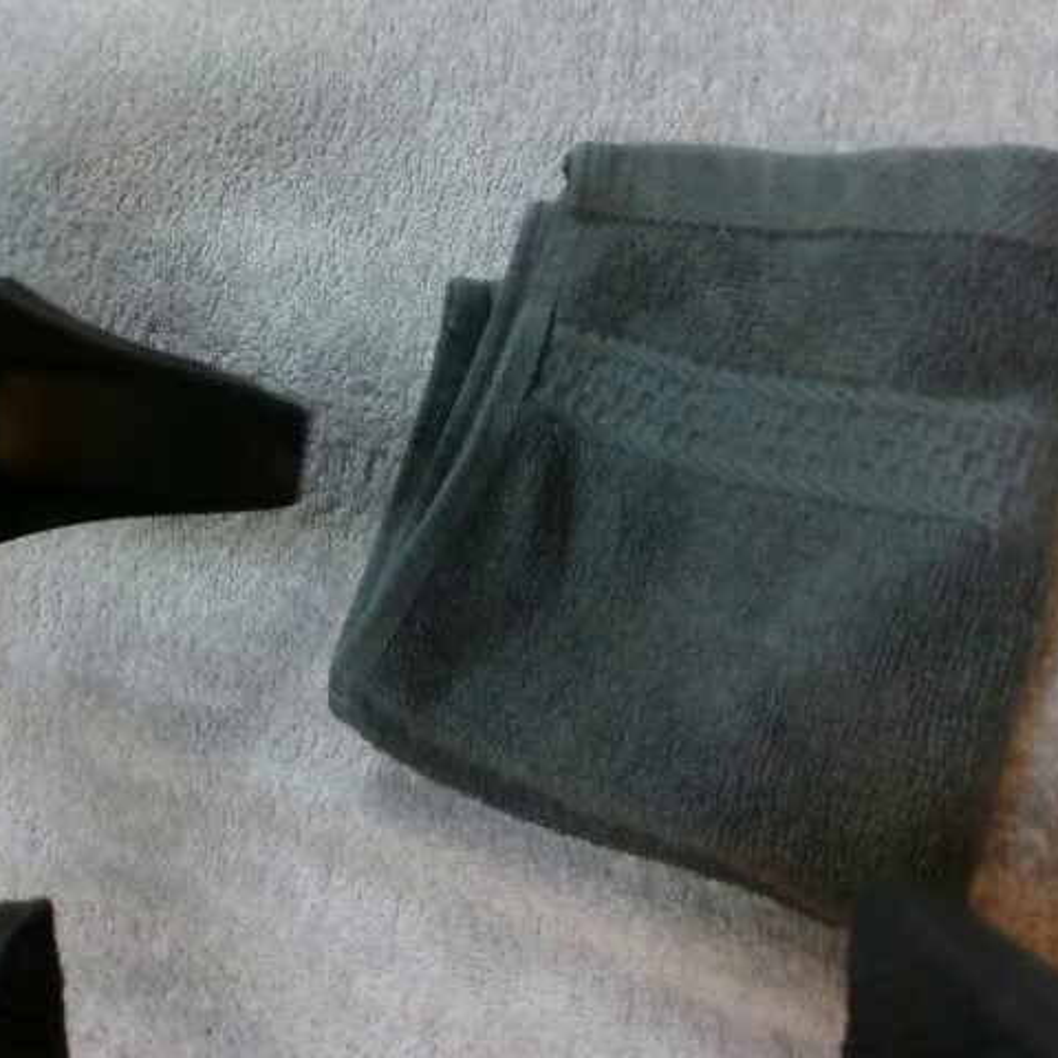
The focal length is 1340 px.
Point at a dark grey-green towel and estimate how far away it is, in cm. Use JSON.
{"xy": [699, 605], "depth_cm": 29.6}
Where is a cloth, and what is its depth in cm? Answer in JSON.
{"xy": [82, 717], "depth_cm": 39.5}
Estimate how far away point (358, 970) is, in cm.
33.9
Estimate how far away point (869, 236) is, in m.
0.29
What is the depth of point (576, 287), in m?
0.33
